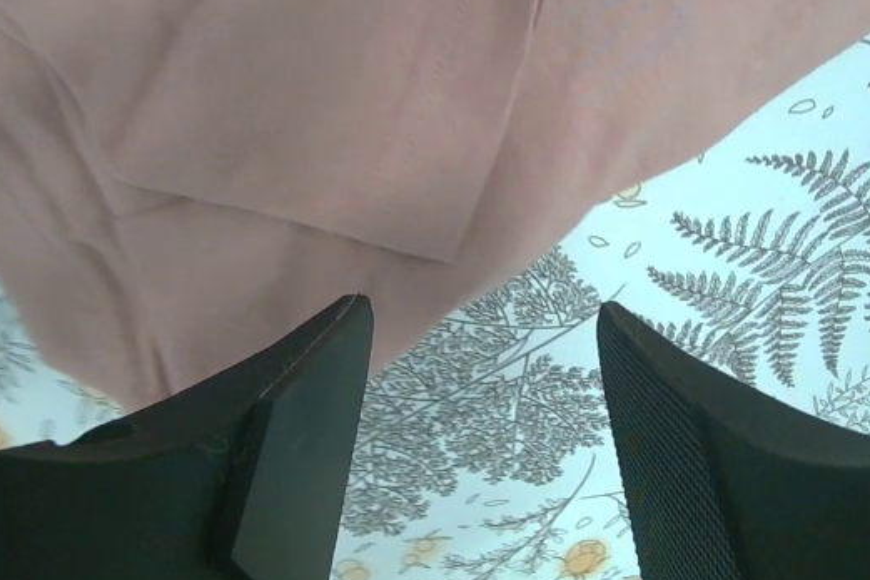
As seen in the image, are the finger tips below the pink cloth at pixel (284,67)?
yes
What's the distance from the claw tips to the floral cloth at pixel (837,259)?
approx. 14.5 cm
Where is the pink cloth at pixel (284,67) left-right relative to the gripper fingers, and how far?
left 5.2 cm
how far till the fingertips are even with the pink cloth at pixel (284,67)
approx. 6.1 cm
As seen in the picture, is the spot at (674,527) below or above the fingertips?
below
